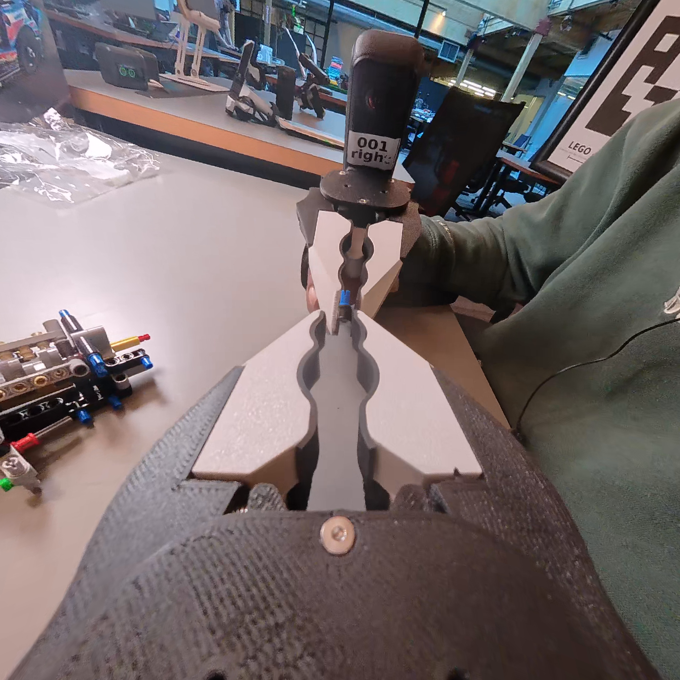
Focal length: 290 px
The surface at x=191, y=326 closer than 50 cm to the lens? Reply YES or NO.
YES
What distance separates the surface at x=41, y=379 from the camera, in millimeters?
Approximately 156 mm
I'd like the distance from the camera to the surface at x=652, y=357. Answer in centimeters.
Approximately 18.2 cm
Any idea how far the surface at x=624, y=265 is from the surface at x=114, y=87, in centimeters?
Approximately 90.1 cm
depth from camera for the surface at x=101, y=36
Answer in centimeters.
Approximately 214.8 cm
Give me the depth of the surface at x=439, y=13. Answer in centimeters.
Approximately 495.7 cm
